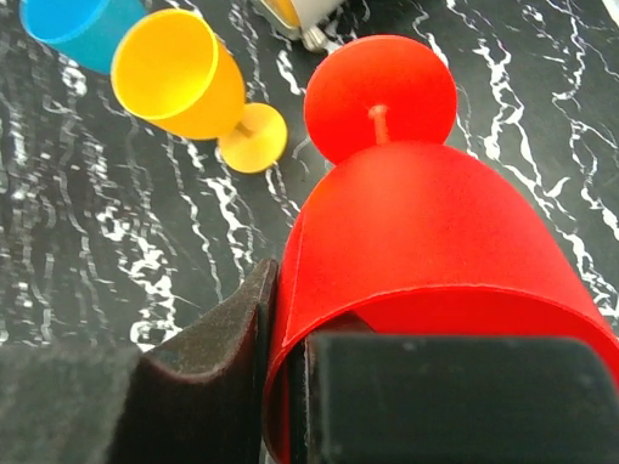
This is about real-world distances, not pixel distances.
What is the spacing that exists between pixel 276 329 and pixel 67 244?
1.658 ft

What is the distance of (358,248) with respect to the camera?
99 millimetres

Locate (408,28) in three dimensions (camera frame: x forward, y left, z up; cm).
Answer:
(46.0, -9.7, 20.0)

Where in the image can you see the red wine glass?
(432, 221)

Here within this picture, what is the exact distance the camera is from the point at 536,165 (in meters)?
0.411

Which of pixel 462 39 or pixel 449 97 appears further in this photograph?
pixel 462 39

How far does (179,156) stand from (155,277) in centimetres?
13.1

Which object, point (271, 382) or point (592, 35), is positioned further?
point (592, 35)

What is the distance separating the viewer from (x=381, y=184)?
117mm

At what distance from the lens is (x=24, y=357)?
0.110 feet

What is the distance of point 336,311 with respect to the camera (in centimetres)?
8.6

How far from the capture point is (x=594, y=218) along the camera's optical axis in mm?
393

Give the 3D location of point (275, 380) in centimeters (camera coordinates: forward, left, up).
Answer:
(10.0, 0.7, -3.1)

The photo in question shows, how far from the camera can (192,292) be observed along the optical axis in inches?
19.05

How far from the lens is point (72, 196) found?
1.778 ft

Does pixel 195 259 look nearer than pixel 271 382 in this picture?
No

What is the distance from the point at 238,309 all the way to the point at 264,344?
0.010m

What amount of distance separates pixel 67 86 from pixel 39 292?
245 mm
